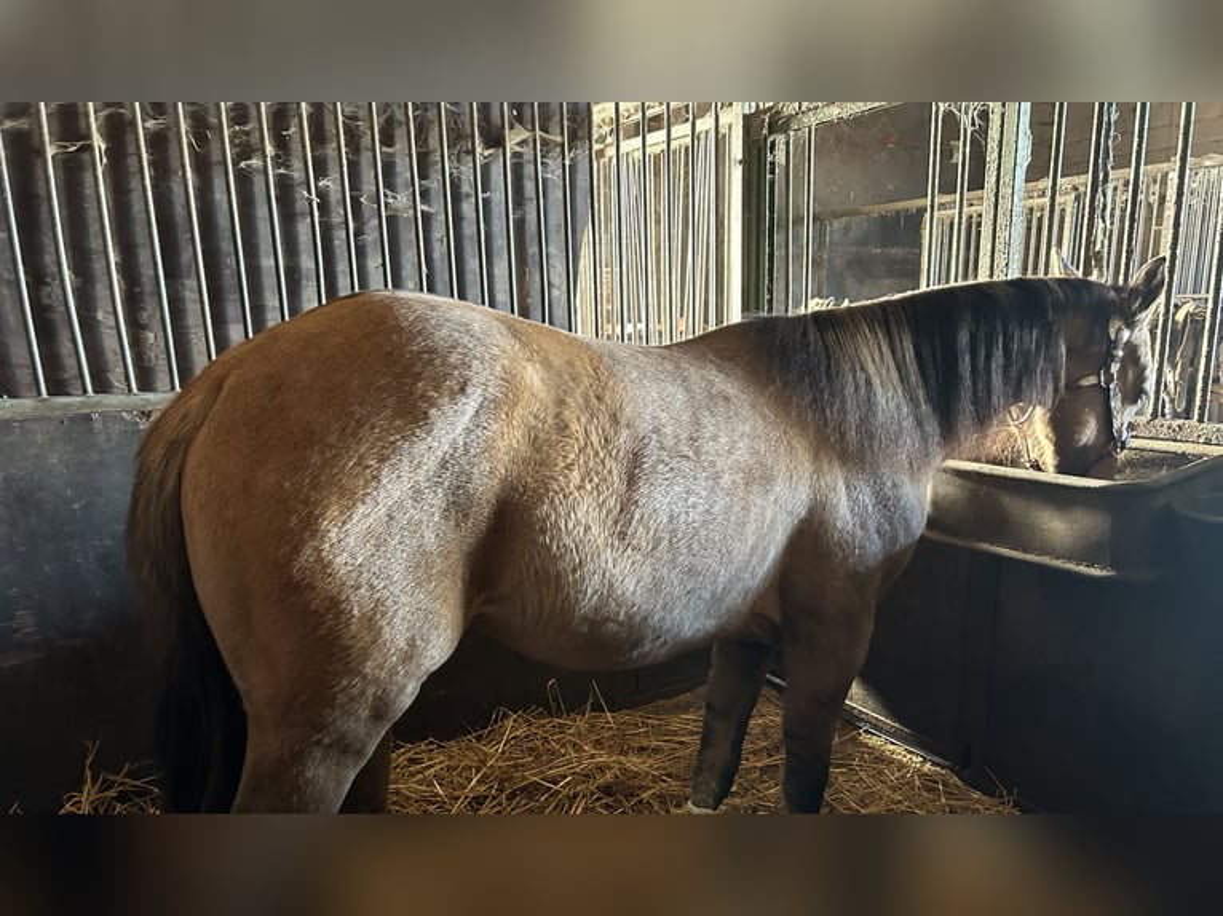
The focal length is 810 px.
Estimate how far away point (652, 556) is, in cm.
168.7
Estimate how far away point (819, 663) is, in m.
2.009
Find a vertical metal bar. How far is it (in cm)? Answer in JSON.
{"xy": [1174, 246], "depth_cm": 172.2}
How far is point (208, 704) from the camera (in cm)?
164.5
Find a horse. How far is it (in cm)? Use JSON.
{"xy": [567, 514], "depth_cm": 159.4}
